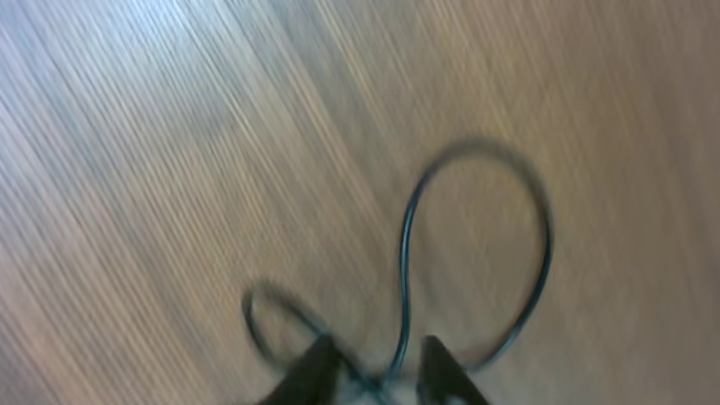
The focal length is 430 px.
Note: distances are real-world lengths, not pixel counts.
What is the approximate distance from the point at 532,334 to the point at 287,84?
15.8cm

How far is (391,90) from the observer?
0.568 feet

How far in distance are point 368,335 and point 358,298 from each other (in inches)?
0.69

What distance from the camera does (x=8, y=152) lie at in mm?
148

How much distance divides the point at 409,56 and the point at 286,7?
0.166 feet

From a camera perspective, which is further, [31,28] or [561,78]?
[561,78]

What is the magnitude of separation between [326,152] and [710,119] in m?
0.20

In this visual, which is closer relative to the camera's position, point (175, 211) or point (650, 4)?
point (175, 211)

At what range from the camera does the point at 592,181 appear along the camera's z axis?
198mm

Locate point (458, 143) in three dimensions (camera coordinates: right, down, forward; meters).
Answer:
(0.042, -0.025, 0.182)

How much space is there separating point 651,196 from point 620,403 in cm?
11.0

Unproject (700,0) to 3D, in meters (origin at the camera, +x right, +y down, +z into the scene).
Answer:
(0.167, -0.099, 0.200)

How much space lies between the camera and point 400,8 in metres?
0.17

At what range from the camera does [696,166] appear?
211mm

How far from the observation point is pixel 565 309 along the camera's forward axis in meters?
0.20

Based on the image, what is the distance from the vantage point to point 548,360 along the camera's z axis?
204 mm

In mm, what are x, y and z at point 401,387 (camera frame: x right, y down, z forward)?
(19, 82, 189)

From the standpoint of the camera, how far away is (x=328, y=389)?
8.4cm

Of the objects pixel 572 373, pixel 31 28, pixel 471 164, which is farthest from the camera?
pixel 572 373

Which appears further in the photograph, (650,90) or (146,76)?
(650,90)

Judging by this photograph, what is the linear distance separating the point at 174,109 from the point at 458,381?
0.445 feet

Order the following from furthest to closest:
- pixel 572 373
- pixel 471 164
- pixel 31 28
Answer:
pixel 572 373 > pixel 471 164 > pixel 31 28

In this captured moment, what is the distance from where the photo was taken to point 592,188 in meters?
0.20
